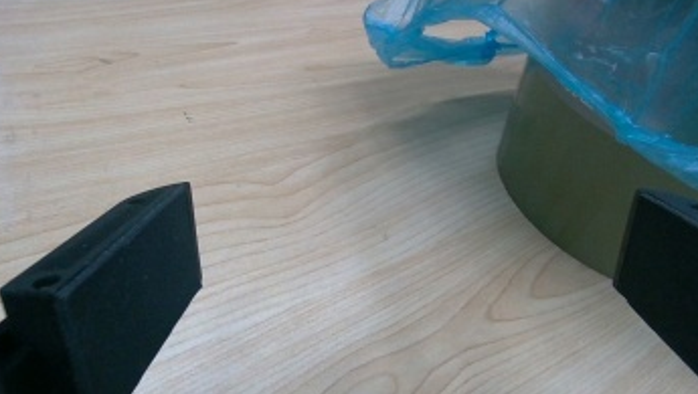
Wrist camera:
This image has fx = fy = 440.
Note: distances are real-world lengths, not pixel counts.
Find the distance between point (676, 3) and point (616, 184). The direct distance between point (676, 3) and point (616, 184) works out to 8.0 centimetres.
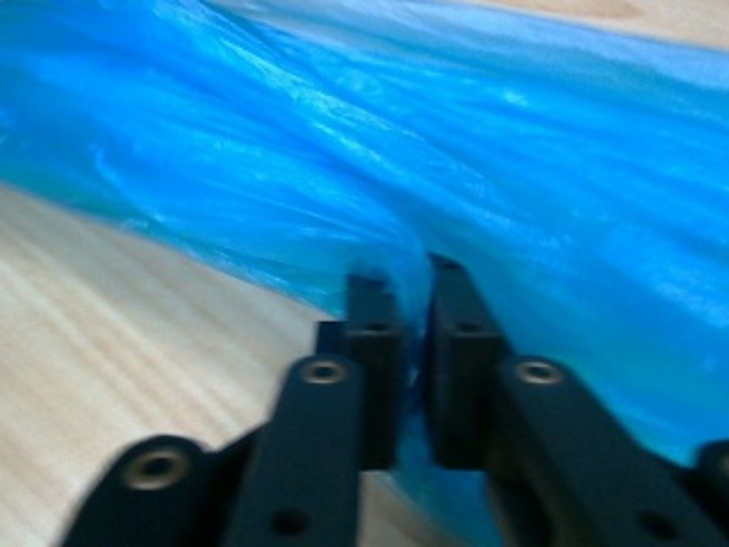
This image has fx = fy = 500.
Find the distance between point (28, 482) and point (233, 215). The direct distance between point (28, 482) and point (233, 215) works out to 7.4 centimetres.
